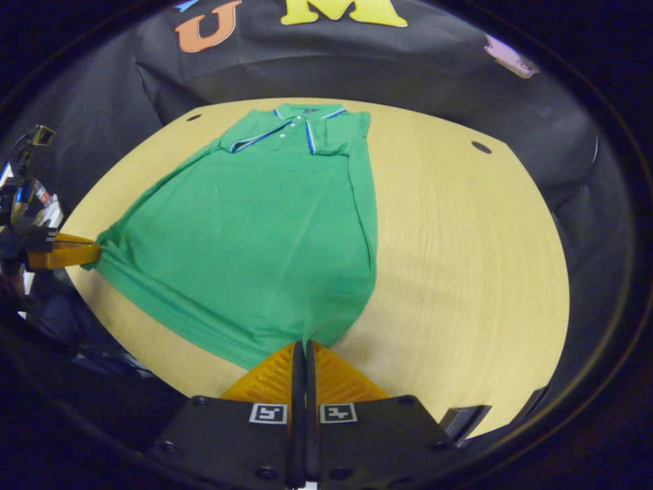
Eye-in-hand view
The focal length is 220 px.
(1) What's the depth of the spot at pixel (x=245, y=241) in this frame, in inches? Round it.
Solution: 9 inches
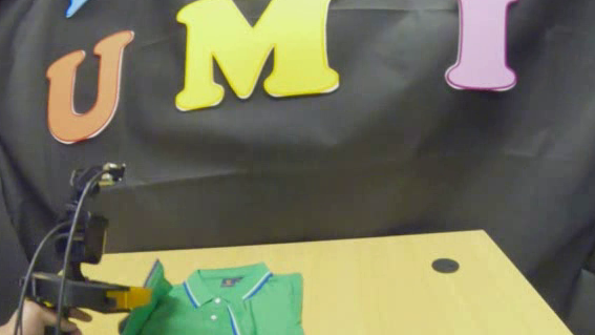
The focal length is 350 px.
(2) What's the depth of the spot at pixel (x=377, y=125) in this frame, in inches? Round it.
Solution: 26 inches
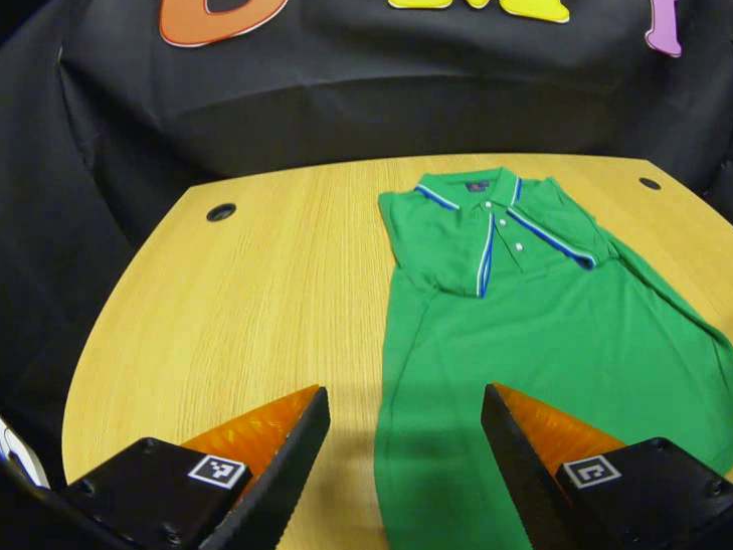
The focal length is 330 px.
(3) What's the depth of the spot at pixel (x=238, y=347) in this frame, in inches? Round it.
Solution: 11 inches
